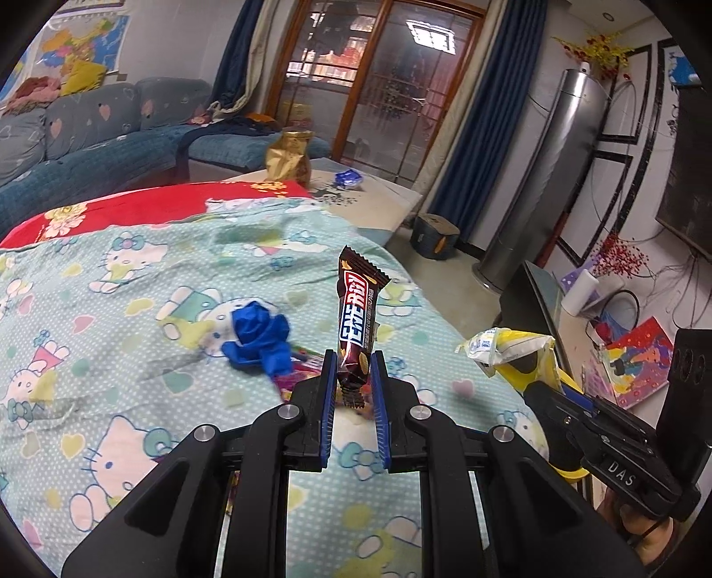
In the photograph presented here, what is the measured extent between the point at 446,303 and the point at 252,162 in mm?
1402

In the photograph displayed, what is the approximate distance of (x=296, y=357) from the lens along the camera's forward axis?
22.7cm

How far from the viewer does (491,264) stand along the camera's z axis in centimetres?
177.7

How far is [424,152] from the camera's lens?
207.3cm

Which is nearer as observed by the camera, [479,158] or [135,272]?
[135,272]

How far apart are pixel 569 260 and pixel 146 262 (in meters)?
1.963

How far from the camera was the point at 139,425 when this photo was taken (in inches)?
5.51

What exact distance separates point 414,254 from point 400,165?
36.59 inches

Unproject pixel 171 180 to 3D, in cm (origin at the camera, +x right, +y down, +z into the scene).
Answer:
(-133.3, -81.7, 155.3)

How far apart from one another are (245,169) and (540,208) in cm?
187.2

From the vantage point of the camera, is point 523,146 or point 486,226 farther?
point 486,226

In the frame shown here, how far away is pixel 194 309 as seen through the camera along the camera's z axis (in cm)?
24.6

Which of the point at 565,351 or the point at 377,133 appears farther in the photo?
the point at 377,133

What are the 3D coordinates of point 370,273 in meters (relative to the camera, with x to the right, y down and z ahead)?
(0.009, -0.010, 0.146)

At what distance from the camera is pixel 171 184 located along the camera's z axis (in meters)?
1.565

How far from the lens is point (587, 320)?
892mm

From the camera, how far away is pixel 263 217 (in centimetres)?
40.7

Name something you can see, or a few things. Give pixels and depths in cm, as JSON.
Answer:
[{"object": "crumpled bright blue glove", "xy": [260, 340], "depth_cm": 21.1}, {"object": "pale turquoise sheet", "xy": [134, 356], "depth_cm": 17.8}, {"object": "dark brown candy bar wrapper", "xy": [356, 325], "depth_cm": 12.4}]
